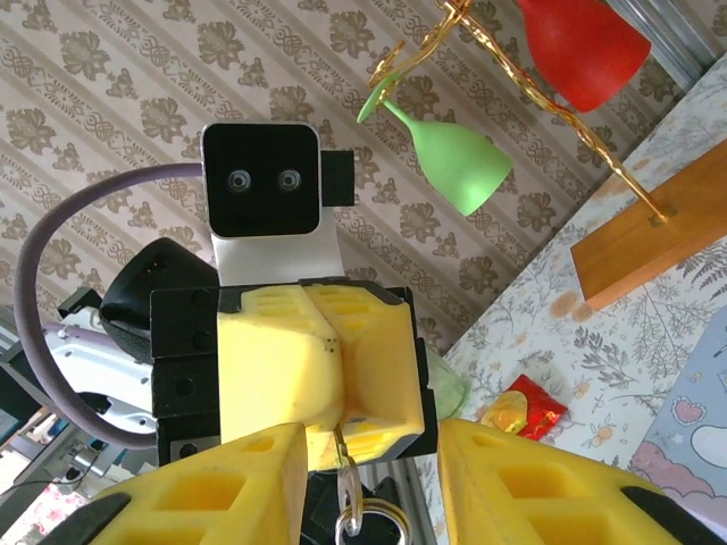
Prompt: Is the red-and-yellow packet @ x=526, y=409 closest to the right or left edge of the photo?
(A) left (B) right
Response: (B)

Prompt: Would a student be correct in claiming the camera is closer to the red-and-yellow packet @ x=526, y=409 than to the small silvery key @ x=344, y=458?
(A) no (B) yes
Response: (A)

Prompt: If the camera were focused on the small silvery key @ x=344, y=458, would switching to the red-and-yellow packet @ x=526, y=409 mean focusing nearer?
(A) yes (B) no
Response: (B)

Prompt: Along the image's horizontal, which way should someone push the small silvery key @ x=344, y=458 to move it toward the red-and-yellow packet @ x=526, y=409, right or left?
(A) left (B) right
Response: (B)

